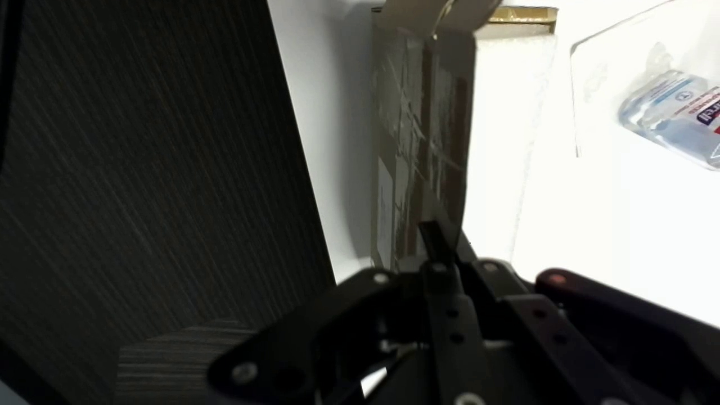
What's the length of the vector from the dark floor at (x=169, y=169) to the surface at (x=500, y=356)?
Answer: About 125.5cm
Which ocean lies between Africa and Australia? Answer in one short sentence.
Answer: The Indian Ocean lies between Africa and Australia.
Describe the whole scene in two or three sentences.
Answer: A black gripper reaches in from the bottom of the view, next to a worn cardboard box with tape on it. The box rests on a bright white surface, with a clear plastic item bearing a printed label at the upper right. On the left is a dark surface with a fine, streaked grain.
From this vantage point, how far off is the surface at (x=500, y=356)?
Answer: About 9.2cm
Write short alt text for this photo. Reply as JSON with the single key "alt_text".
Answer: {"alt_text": "A black gripper at a taped cardboard box on a white surface, beside a dark grained surface"}
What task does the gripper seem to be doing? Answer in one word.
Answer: Grasping
